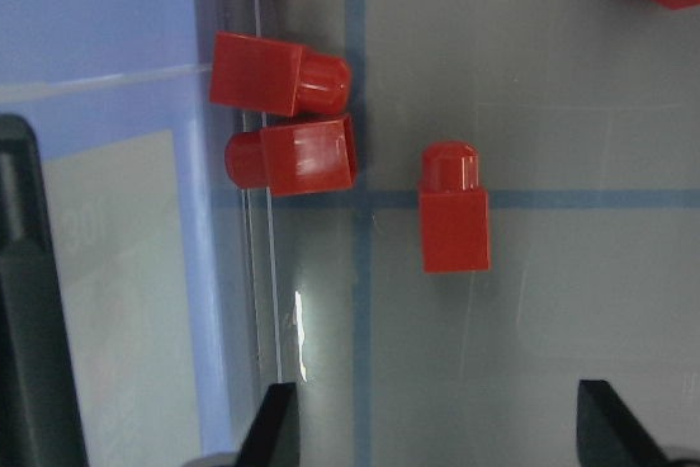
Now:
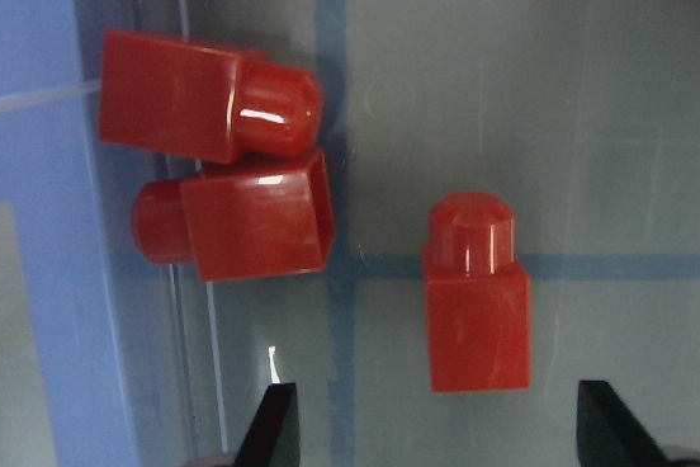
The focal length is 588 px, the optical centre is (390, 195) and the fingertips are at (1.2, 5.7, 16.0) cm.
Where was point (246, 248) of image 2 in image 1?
[302, 172]
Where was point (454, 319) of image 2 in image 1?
[438, 221]
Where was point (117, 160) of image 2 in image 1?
[215, 119]
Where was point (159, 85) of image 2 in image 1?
[248, 66]
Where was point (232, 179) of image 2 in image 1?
[293, 126]
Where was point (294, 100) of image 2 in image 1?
[333, 77]
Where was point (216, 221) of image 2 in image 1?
[282, 154]
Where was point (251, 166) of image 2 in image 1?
[305, 119]
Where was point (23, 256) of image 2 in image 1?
[172, 168]
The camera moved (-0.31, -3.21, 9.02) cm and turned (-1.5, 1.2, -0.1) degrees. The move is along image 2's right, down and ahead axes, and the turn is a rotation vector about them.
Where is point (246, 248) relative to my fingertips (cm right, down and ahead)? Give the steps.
Match in image 1: (302, 172)
Lens distortion: small
Corrected for the turn = (302, 172) rotated by (1.5, -1.2, 0.1) degrees = (289, 156)
Parallax in y = 156 - 248 = -92 px
Pixels from centre = 156 - 195 = -39 px
Depth = (focal length * move down - pixels from centre * move ahead) / parallax = (588 * (-3.21) - (-39) * 9.02) / (-92) = (-1887.48 - (-351.78)) / (-92) = -1535.7 / (-92) = 16.7 cm
Right of the camera = (x - centre x) * depth / focal length = (246 - 390) * 16.7 / 588 = -4.1 cm
Down from the camera = (y - centre y) * depth / focal length = (248 - 195) * 16.7 / 588 = 1.5 cm
From the fingertips = (right, down, depth) - fingertips = (-4.1, 1.5, 16.7) - (1.2, 5.7, 16.0) = (-5.3, -4.2, 0.7) cm
Between the fingers? no
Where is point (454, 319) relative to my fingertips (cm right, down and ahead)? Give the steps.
Match in image 1: (438, 221)
Lens distortion: small
Corrected for the turn = (438, 221) rotated by (1.5, -1.2, 0.1) degrees = (426, 206)
Parallax in y = 206 - 319 = -113 px
Pixels from centre = 206 - 195 = 11 px
Depth = (focal length * move down - pixels from centre * move ahead) / parallax = (588 * (-3.21) - 11 * 9.02) / (-113) = (-1887.48 - 99.22) / (-113) = -1986.7 / (-113) = 17.6 cm
Right of the camera = (x - centre x) * depth / focal length = (454 - 390) * 17.6 / 588 = 1.9 cm
Down from the camera = (y - centre y) * depth / focal length = (319 - 195) * 17.6 / 588 = 3.7 cm
From the fingertips = (right, down, depth) - fingertips = (1.9, 3.7, 17.6) - (1.2, 5.7, 16.0) = (0.7, -2.0, 1.6) cm
Between the fingers? no
